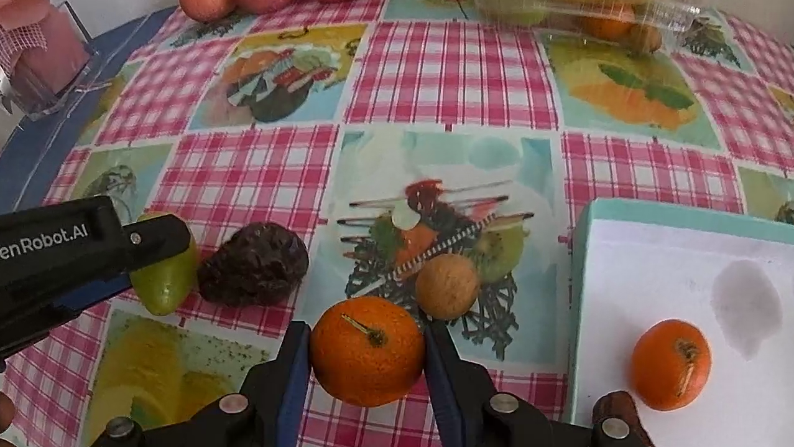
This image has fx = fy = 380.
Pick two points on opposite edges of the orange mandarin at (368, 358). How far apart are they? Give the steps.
True size ≈ 3.5 cm
Edge pixels: (368, 296), (368, 408)
Size in the image = 408 - 296 = 112 px
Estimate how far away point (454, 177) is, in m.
0.188
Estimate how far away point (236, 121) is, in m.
0.242
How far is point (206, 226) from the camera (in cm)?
20.8
